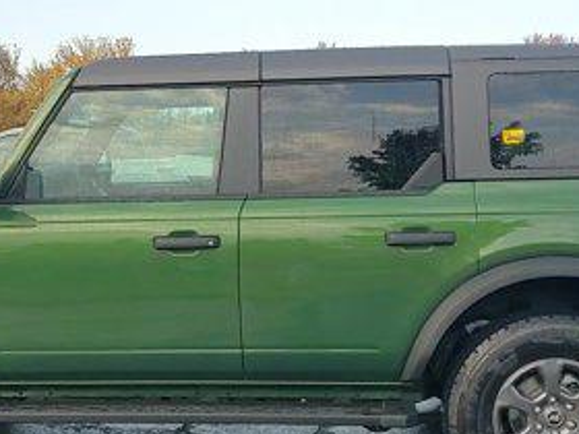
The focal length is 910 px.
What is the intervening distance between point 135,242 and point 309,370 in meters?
0.94

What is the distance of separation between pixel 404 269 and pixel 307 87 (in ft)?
3.00

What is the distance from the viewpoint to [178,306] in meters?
3.91

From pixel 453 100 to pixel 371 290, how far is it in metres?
0.91

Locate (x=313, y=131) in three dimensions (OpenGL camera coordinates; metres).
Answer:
(0.10, 0.38, -4.08)

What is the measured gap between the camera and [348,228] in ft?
12.8

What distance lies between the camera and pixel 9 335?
395 cm

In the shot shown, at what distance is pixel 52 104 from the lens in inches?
161

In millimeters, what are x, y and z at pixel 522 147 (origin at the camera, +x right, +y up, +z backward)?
(992, 294, -4046)

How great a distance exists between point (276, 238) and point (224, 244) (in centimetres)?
22

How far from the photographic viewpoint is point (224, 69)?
4.13m

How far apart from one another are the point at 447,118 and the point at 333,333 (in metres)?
1.05

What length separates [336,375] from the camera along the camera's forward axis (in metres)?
4.01

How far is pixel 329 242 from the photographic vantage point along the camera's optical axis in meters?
3.89

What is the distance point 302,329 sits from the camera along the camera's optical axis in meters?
3.93

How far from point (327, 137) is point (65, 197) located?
47.3 inches

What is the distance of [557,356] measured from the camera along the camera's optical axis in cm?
391

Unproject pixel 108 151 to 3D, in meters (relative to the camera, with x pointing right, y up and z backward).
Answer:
(-0.82, 0.30, -4.10)
